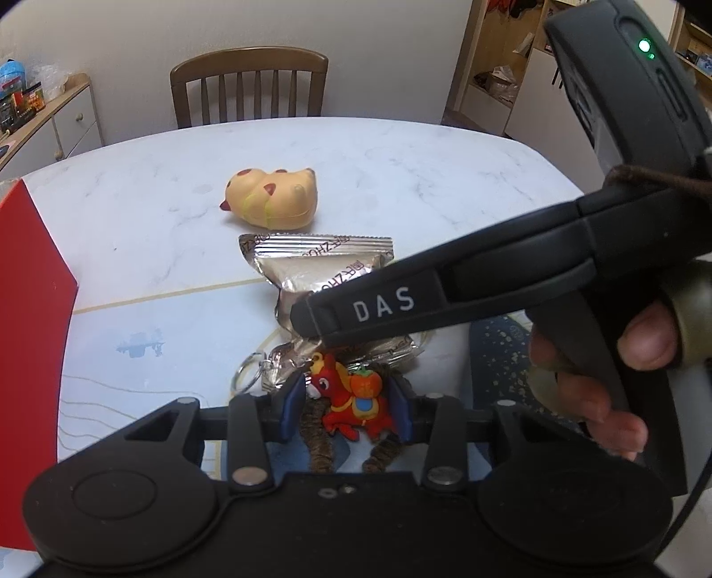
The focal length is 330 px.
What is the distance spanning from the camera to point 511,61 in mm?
1824

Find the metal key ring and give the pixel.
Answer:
(247,378)

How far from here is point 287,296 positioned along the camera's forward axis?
6.56 inches

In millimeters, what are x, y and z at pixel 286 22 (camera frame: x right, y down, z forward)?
(-186, -817, 696)

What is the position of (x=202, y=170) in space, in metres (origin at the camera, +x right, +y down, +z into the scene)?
(-0.153, -0.136, 0.300)

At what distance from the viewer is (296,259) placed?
178mm

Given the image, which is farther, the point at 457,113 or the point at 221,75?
the point at 457,113

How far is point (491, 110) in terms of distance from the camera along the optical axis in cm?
213.7

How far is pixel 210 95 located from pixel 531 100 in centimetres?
209.2

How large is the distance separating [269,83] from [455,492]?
1013 millimetres

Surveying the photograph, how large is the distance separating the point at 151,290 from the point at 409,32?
3.675 feet

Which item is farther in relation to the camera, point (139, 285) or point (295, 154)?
point (295, 154)

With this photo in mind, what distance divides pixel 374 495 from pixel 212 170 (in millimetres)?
334

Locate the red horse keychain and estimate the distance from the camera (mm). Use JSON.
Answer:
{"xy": [352, 403], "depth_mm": 139}

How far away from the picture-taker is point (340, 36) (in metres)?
0.783

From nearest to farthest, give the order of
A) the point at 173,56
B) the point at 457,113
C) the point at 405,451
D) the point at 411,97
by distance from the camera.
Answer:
the point at 405,451 → the point at 173,56 → the point at 411,97 → the point at 457,113

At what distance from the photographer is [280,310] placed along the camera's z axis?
0.560 feet

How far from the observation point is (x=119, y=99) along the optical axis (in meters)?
0.680

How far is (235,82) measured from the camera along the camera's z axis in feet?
2.445
